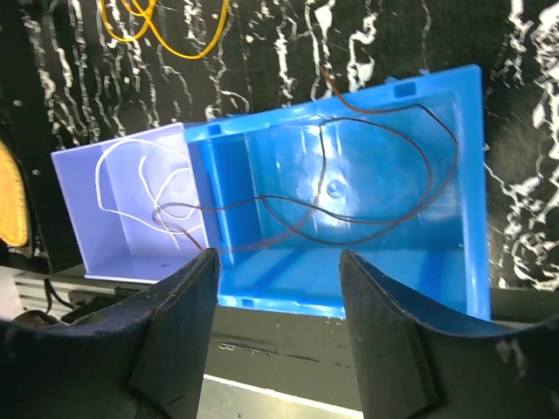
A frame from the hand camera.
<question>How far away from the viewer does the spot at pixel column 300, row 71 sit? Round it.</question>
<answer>About 33 cm</answer>
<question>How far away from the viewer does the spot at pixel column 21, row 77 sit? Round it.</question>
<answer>About 47 cm</answer>
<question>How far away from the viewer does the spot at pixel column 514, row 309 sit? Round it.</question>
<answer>About 29 cm</answer>
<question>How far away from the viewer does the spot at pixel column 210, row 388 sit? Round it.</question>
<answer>About 50 cm</answer>
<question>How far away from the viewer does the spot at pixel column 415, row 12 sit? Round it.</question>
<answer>About 27 cm</answer>
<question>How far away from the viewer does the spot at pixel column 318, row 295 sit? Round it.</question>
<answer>About 26 cm</answer>
